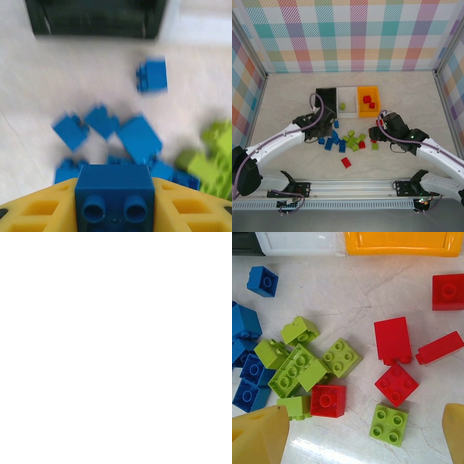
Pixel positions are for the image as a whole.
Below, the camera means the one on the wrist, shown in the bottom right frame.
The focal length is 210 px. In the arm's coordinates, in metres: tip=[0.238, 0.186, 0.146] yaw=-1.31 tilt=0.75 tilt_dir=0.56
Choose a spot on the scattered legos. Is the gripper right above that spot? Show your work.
Scattered legos: at (337, 358)
Going straight down, the gripper lands at: (397, 401)
Error right in the picture ~ -0.062 m
Error up in the picture ~ 0.046 m
Picture right, in the arm's axes = (cos(yaw), sin(yaw)) = (cos(-1.31), sin(-1.31)) = (0.258, -0.966)
Picture up, in the arm's axes = (-sin(yaw), cos(yaw)) = (0.966, 0.258)
Move = error right * picture right + error up * picture up = -0.062 * (0.258, -0.966) + 0.046 * (0.966, 0.258) = (0.028, 0.072) m
Target = tip + move = (0.238, 0.186) + (0.028, 0.072) = (0.266, 0.258) m
Distance to move = sqrt(0.028**2 + 0.072**2) = 0.077 m
Lined up (within 0.02 m)? 0.077 >= 0.02, so no
